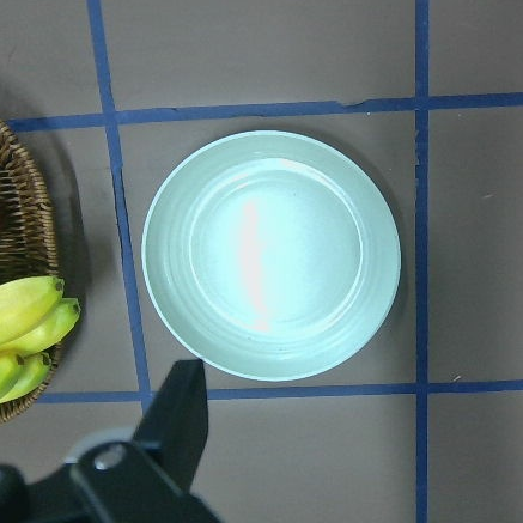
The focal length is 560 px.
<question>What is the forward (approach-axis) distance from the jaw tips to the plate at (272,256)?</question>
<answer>28.3 centimetres or so.</answer>
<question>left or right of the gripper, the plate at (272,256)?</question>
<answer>It's left for the plate at (272,256).</answer>
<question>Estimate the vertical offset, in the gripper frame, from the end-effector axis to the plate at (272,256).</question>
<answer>The gripper should go 3.9 centimetres down.</answer>
